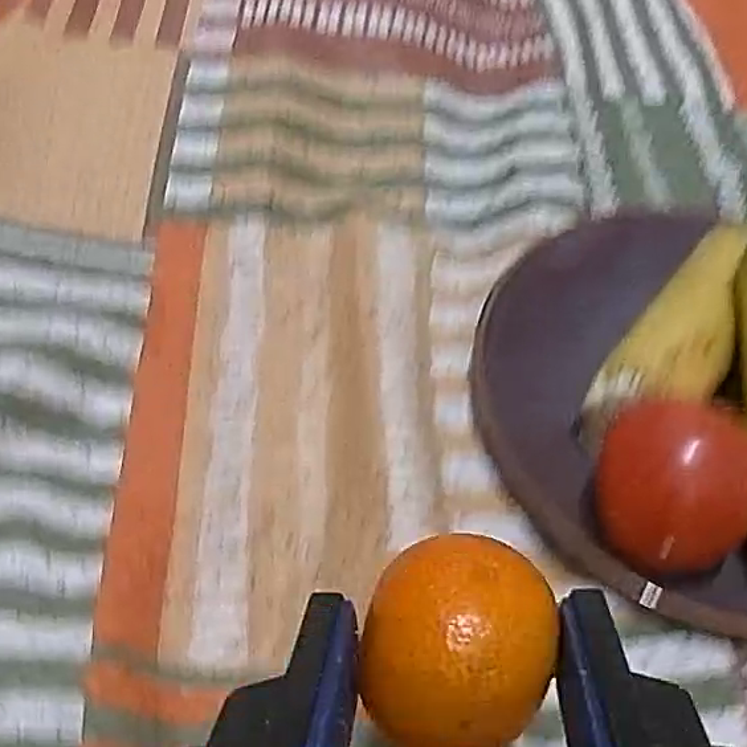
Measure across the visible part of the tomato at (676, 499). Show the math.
Physical span ~ 4.7 cm
Opposite edges: (672, 574), (683, 401)
Span in the image = sqrt((683 - 672)**2 + (574 - 401)**2) = 173 px
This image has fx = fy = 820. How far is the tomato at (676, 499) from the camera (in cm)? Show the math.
Distance from the camera = focal length * physical span / span in the image = 820 * 4.7 / 173 = 22.3 cm
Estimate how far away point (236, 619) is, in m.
0.219
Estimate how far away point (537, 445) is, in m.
0.248
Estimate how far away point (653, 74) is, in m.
0.426
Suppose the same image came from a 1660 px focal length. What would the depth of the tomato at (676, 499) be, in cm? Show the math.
Distance from the camera = focal length * physical span / span in the image = 1660 * 4.7 / 173 = 45.1 cm
